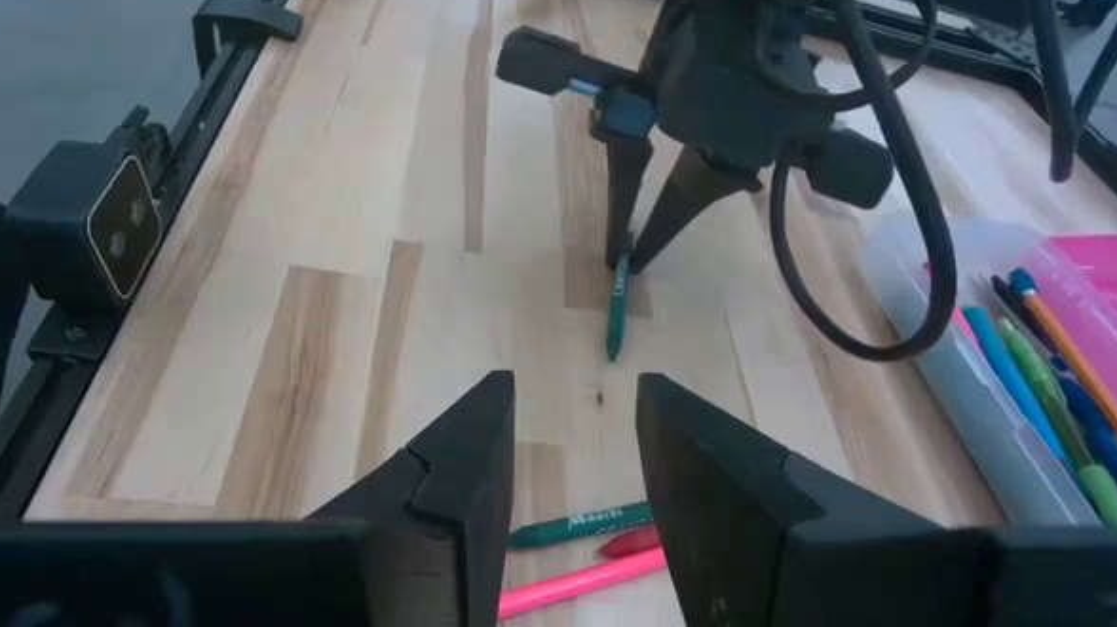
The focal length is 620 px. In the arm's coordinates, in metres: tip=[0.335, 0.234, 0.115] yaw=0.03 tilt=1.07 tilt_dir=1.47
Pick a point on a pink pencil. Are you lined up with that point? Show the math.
Pink pencil: at (523, 599)
Where the gripper would land if lowered straight down: (451, 589)
Gap right in the image ≈ 0.024 m
Gap up in the image ≈ -0.002 m
Image right, in the arm's axes = (cos(yaw), sin(yaw)) = (cos(0.03), sin(0.03)) = (1.000, 0.030)
Image up, in the arm's axes = (-sin(yaw), cos(yaw)) = (-0.030, 1.000)
Move = gap right · image right + gap up · image up = 0.024 · (1.000, 0.030) + (-0.002) · (-0.030, 1.000) = (0.024, -0.001) m
Target = tip + move = (0.335, 0.234) + (0.024, -0.001) = (0.359, 0.233) m
Distance to move = √(0.024² + (-0.001)²) = 0.024 m
Lined up (within 0.02 m)? 0.024 ≥ 0.02, so no
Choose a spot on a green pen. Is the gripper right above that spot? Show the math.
Green pen: at (1097, 481)
Where the gripper would land if lowered straight down: (451, 589)
Gap right in the image ≈ 0.292 m
Gap up in the image ≈ 0.060 m
Image right, in the arm's axes = (cos(yaw), sin(yaw)) = (cos(0.03), sin(0.03)) = (1.000, 0.030)
Image up, in the arm's axes = (-sin(yaw), cos(yaw)) = (-0.030, 1.000)
Move = gap right · image right + gap up · image up = 0.292 · (1.000, 0.030) + 0.060 · (-0.030, 1.000) = (0.290, 0.069) m
Target = tip + move = (0.335, 0.234) + (0.290, 0.069) = (0.625, 0.303) m
Distance to move = √(0.290² + 0.069²) = 0.298 m
Lined up (within 0.02 m)? 0.298 ≥ 0.02, so no
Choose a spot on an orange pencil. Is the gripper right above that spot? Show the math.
Orange pencil: at (1021, 278)
Where the gripper would land if lowered straight down: (451, 589)
Gap right in the image ≈ 0.346 m
Gap up in the image ≈ 0.202 m
Image right, in the arm's axes = (cos(yaw), sin(yaw)) = (cos(0.03), sin(0.03)) = (1.000, 0.030)
Image up, in the arm's axes = (-sin(yaw), cos(yaw)) = (-0.030, 1.000)
Move = gap right · image right + gap up · image up = 0.346 · (1.000, 0.030) + 0.202 · (-0.030, 1.000) = (0.340, 0.212) m
Target = tip + move = (0.335, 0.234) + (0.340, 0.212) = (0.675, 0.446) m
Distance to move = √(0.340² + 0.212²) = 0.401 m
Lined up (within 0.02 m)? 0.401 ≥ 0.02, so no
